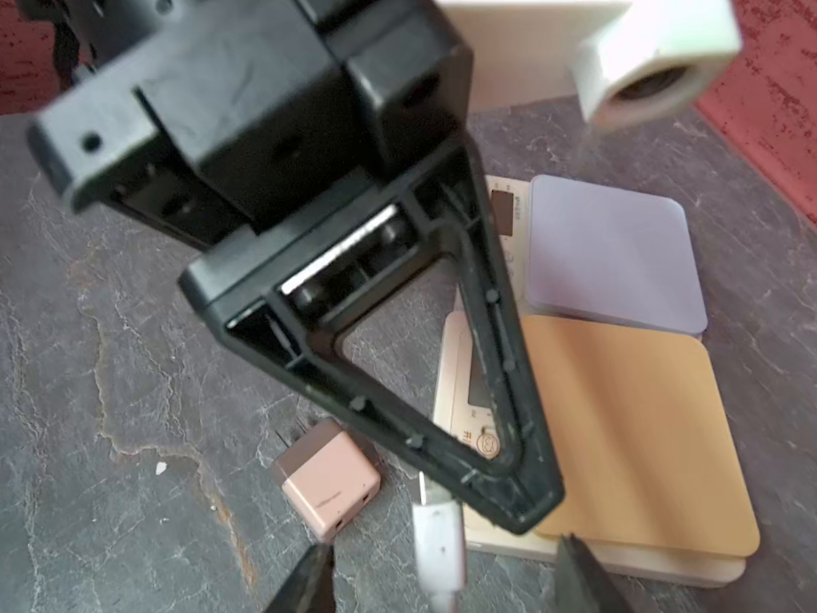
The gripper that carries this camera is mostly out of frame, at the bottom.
The distance separating the lilac scale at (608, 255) from the fingertips is 301 mm.
